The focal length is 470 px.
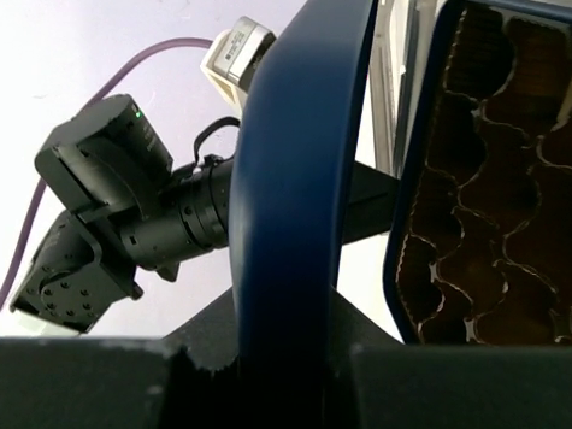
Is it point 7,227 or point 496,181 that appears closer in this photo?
point 496,181

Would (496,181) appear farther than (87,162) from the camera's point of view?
No

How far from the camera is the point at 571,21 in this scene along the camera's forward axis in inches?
5.62

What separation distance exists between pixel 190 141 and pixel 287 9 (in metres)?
0.235

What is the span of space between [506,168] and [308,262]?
165 millimetres

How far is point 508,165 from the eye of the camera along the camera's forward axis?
0.206 metres

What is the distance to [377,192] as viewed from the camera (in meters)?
0.294

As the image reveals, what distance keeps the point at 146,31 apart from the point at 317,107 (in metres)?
0.624

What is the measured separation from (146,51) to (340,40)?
0.593 metres

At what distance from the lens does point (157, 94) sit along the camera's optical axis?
0.667 meters

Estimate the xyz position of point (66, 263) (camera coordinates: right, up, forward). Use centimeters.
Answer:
(-14.8, -3.3, 32.1)

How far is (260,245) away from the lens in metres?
0.074

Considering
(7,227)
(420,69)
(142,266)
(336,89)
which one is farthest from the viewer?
(7,227)

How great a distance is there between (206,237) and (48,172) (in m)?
0.104

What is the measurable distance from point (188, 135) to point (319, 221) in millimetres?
657

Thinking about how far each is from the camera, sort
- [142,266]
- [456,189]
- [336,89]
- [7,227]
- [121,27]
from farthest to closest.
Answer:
[7,227]
[121,27]
[456,189]
[142,266]
[336,89]

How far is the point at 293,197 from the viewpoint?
7.4cm

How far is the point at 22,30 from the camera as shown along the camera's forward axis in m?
0.607

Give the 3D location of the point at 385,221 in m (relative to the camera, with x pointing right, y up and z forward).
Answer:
(0.063, -0.004, 0.296)

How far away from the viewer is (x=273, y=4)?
0.626 m

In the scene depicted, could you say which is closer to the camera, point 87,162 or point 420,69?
point 87,162

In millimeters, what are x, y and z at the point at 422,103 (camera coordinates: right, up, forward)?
(72, 59, 248)

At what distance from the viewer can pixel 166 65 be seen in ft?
2.134
